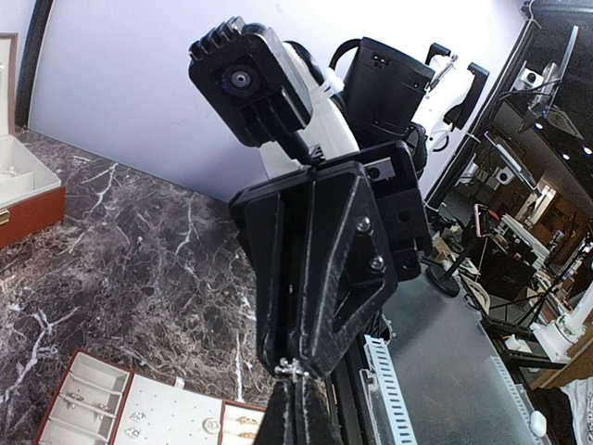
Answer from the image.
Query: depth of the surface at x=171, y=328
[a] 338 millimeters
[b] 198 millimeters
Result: a
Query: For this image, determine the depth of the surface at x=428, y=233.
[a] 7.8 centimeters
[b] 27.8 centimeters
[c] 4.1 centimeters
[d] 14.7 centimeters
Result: d
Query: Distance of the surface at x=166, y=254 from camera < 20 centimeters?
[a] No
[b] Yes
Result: a
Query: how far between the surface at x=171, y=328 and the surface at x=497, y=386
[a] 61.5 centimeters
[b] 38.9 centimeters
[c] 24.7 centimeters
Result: a
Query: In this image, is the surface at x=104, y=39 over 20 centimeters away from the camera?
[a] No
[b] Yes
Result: b
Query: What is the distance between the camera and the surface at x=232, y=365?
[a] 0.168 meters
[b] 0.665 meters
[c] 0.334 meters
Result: c
